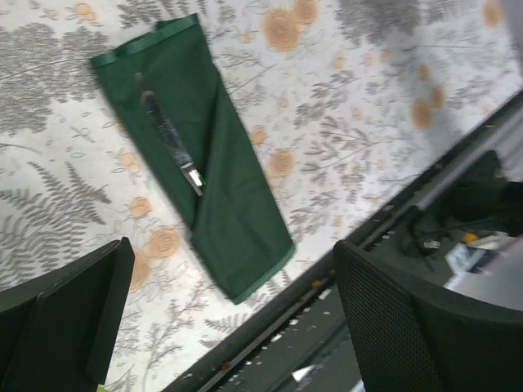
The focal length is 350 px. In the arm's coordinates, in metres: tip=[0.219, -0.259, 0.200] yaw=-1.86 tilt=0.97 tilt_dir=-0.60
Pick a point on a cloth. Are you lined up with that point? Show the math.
Cloth: at (232, 216)
Spot straight below the gripper: (148, 226)
Error right in the image ≈ 0.073 m
Error up in the image ≈ 0.009 m
Image right, in the arm's axes = (cos(yaw), sin(yaw)) = (cos(-1.86), sin(-1.86)) = (-0.285, -0.958)
Image up, in the arm's axes = (-sin(yaw), cos(yaw)) = (0.958, -0.285)
Move = error right × image right + error up × image up = 0.073 × (-0.285, -0.958) + 0.009 × (0.958, -0.285) = (-0.012, -0.072) m
New position = tip + move = (0.219, -0.259) + (-0.012, -0.072) = (0.207, -0.331) m
Length of the move = √((-0.012)² + (-0.072)²) = 0.073 m
Lined up (within 0.02 m)? 0.073 ≥ 0.02, so no
